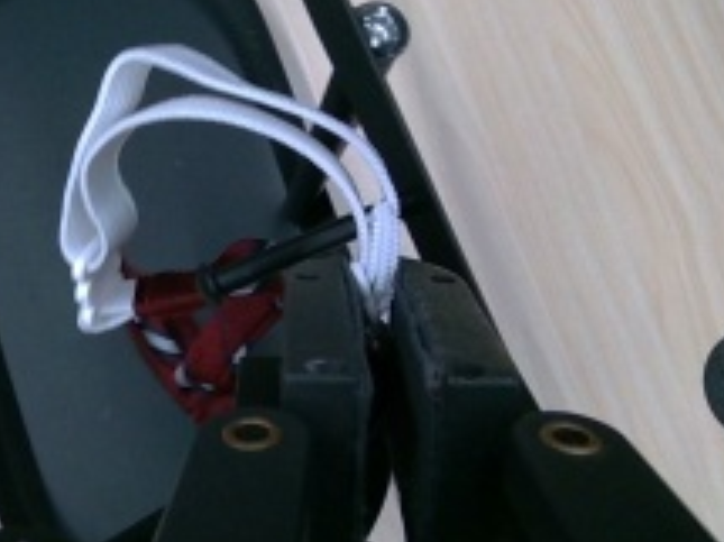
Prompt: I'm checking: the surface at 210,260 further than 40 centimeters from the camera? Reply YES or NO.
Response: NO

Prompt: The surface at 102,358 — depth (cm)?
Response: Around 28.9 centimeters.

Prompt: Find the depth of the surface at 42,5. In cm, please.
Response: Looks like 30.4 centimeters.

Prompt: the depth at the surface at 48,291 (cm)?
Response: That's 28.9 centimeters.

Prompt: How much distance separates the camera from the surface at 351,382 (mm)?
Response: Close to 75 millimeters.

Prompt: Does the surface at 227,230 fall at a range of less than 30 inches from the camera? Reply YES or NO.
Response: YES

